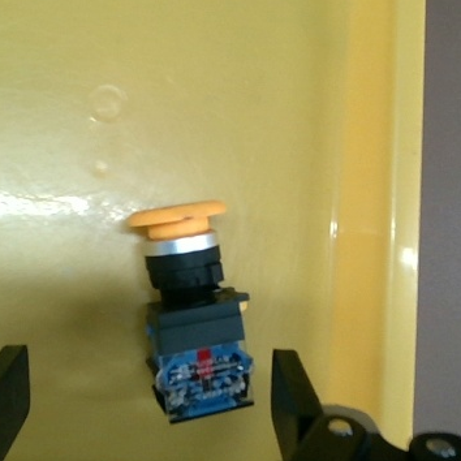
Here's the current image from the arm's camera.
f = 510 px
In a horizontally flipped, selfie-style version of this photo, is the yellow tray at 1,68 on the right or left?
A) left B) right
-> B
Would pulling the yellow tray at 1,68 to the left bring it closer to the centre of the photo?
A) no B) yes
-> A
